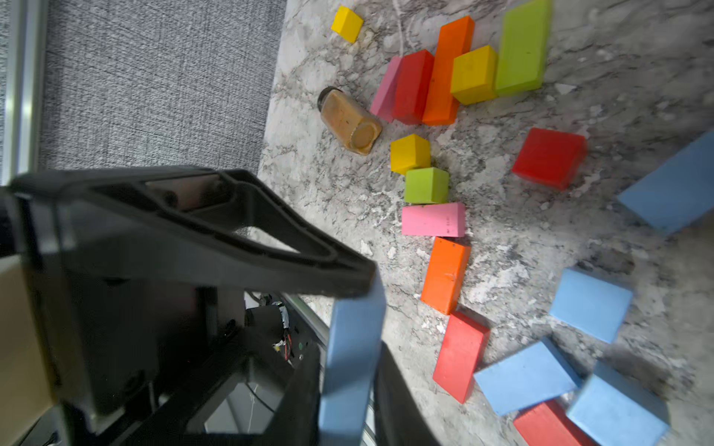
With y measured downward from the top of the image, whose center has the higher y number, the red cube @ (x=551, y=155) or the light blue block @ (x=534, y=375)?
The light blue block.

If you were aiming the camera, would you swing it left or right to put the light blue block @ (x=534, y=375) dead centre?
Right.

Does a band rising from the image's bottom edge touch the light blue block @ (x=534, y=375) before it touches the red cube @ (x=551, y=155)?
Yes.

